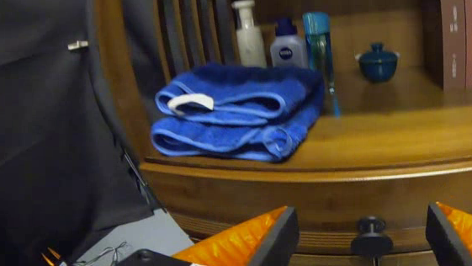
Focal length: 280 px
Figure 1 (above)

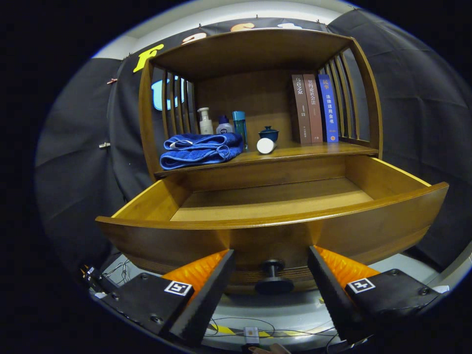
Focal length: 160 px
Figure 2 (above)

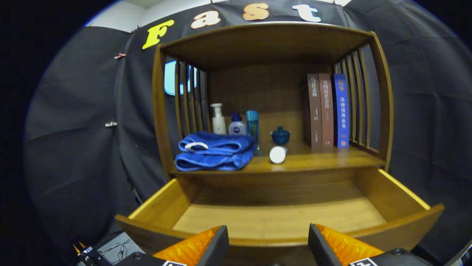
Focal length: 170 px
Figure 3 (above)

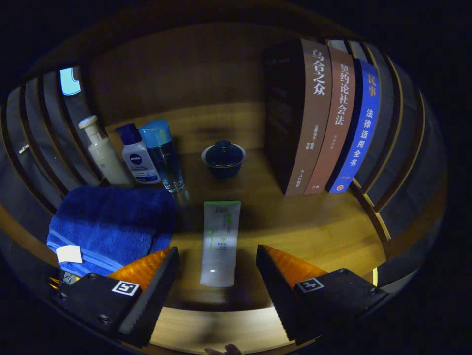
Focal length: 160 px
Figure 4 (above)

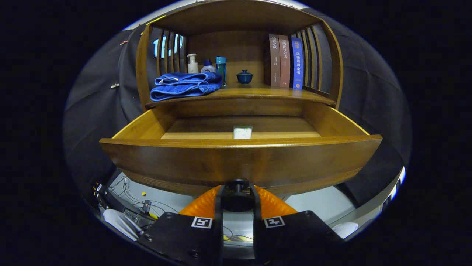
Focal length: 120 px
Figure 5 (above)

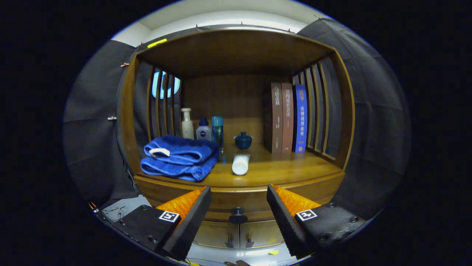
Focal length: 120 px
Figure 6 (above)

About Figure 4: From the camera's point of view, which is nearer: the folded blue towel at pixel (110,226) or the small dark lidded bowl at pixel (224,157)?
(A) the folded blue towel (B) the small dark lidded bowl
A
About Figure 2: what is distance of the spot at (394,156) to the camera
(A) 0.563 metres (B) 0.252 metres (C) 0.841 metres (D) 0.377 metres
A
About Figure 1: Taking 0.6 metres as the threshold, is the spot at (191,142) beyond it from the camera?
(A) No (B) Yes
A
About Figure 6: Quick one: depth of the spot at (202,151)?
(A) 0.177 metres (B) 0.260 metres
B
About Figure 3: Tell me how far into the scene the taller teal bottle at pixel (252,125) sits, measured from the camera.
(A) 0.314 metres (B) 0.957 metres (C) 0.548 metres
C
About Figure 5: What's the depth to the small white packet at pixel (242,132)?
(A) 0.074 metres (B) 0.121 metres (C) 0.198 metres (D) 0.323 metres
D
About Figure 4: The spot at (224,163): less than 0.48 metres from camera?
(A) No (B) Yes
B
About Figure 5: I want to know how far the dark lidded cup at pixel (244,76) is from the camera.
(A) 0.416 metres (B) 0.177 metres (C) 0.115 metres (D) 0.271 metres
A
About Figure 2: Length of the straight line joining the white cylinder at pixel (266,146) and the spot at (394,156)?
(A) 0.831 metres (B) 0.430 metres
A
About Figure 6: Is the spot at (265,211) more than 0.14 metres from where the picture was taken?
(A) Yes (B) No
A
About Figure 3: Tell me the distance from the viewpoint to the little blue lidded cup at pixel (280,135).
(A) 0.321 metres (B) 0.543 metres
B
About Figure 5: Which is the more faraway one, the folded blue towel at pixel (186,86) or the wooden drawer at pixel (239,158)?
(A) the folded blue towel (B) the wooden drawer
A
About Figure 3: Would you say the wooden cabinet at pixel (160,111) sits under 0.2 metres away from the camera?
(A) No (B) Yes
A
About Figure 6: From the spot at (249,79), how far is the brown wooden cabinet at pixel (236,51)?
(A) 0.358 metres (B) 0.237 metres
B
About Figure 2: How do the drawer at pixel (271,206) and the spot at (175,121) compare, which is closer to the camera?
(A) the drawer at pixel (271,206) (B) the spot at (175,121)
A
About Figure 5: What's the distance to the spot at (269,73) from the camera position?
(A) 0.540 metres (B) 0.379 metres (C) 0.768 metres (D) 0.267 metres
B
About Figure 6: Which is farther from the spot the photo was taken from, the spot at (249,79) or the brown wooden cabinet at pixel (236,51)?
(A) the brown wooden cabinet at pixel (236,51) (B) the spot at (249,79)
B
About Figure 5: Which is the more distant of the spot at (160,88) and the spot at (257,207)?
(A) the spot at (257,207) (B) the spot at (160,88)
B
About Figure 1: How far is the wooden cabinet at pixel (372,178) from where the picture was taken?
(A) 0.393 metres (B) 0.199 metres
B
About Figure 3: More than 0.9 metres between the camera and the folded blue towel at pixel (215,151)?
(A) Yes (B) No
B
